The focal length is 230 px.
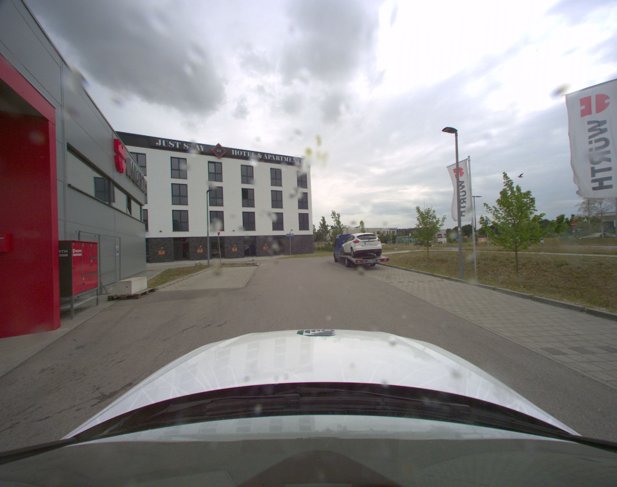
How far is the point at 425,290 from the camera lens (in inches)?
288

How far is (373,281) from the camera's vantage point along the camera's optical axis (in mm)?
9171

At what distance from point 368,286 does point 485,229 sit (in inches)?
304

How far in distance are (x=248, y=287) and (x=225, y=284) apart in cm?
157

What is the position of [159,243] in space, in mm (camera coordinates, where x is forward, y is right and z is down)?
(26753, -17741, 132)

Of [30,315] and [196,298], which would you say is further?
[196,298]

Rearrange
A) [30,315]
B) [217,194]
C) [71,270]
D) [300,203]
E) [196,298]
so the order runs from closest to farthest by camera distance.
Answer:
[30,315]
[71,270]
[196,298]
[217,194]
[300,203]

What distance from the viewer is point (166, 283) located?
32.0 feet

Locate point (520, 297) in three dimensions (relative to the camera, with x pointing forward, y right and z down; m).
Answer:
(6.07, 5.47, 1.44)

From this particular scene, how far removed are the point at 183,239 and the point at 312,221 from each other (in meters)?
17.8

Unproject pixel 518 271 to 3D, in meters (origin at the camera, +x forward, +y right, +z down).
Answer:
(13.20, 11.76, 1.64)

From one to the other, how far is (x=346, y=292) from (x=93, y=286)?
24.5 feet

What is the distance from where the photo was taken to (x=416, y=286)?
26.0ft

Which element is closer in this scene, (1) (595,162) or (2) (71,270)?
(2) (71,270)

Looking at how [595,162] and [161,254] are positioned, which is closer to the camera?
[595,162]

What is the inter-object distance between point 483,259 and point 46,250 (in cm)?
2073

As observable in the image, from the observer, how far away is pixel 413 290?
732cm

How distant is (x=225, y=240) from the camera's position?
2997 centimetres

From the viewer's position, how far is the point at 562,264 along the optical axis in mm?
11527

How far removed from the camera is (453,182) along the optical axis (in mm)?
15793

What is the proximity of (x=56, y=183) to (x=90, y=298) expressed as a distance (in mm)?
3176

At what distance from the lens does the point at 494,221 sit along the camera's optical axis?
1126cm

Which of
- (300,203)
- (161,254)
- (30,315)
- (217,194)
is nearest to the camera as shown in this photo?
(30,315)
